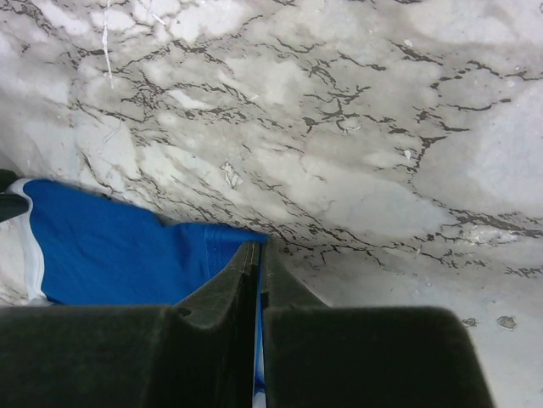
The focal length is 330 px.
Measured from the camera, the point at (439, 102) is 4.2 in away.
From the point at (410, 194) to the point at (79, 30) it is 6.4 in.
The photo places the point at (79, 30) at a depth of 6.0 in.
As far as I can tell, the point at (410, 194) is 4.7 in from the camera.
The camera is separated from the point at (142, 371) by 1.2 in.
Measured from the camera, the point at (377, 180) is 4.8 in away.
